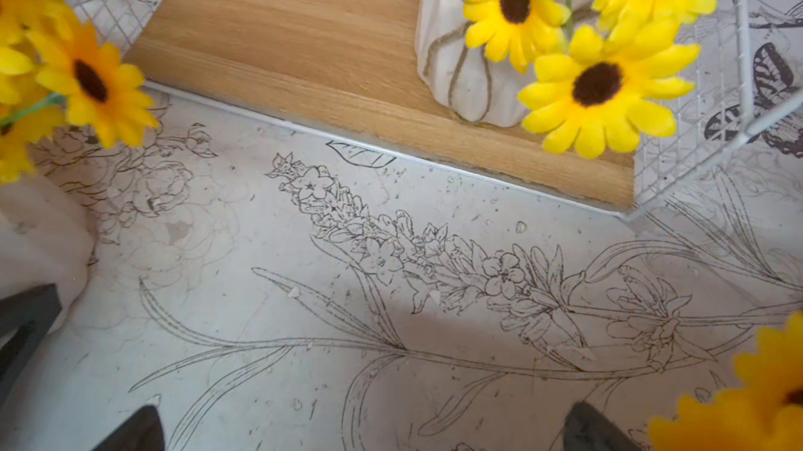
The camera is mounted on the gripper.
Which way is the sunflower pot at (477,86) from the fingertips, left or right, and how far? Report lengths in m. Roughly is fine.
0.05 metres right, approximately.
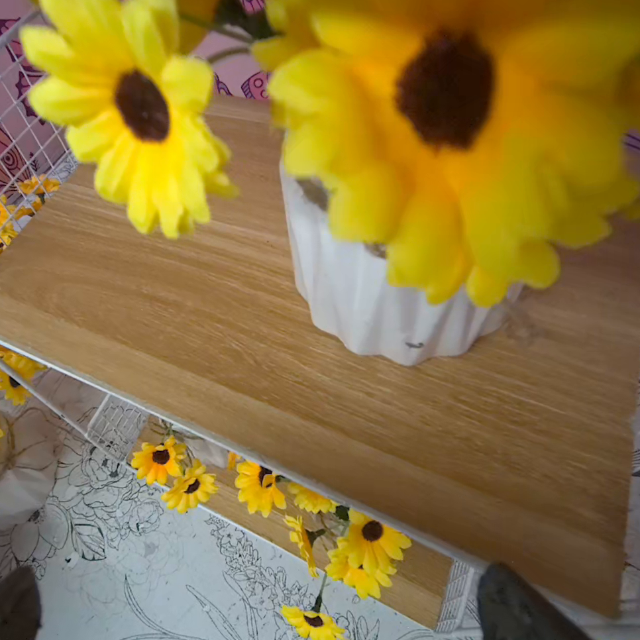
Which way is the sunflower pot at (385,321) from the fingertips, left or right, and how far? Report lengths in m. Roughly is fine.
0.04 metres right, approximately.
